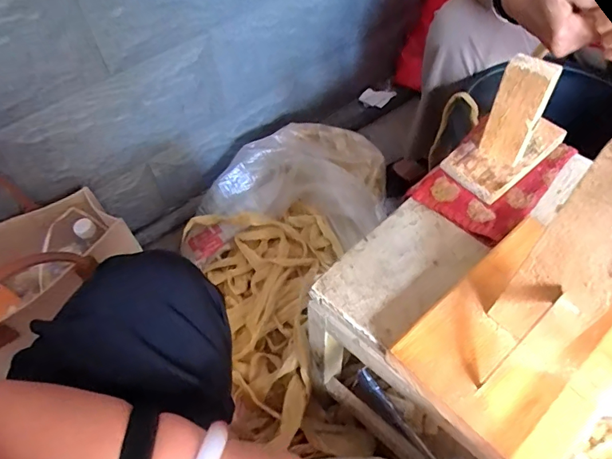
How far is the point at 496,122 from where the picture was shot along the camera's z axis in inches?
18.60

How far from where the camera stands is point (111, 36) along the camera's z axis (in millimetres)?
697

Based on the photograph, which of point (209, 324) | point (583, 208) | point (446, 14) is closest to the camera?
point (583, 208)

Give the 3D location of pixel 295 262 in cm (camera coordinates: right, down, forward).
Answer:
(-2.0, 6.1, 81.6)

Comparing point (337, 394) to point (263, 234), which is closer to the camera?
point (337, 394)

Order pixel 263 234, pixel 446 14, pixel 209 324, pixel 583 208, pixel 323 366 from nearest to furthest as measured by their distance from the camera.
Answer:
pixel 583 208
pixel 209 324
pixel 323 366
pixel 446 14
pixel 263 234

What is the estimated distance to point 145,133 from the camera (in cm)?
85.5

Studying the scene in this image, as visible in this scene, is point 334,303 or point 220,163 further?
point 220,163

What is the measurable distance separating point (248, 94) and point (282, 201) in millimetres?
264

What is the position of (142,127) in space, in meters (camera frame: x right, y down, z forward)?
(-0.310, -0.192, 0.844)

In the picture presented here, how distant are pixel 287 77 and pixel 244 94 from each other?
0.119 m

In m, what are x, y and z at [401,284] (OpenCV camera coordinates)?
(0.092, 0.053, 0.432)

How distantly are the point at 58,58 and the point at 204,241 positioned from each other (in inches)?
15.43

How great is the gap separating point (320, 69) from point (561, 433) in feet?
3.043

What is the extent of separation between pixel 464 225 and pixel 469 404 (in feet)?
0.639

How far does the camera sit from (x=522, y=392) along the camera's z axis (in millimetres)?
346

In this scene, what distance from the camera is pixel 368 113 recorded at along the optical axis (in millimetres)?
1254

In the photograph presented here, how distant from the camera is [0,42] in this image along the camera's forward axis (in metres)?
0.607

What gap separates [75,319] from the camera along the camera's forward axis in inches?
14.47

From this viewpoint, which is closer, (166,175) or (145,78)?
(145,78)

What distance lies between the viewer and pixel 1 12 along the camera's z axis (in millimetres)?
583

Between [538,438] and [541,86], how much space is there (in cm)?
30.4

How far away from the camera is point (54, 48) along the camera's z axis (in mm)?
660
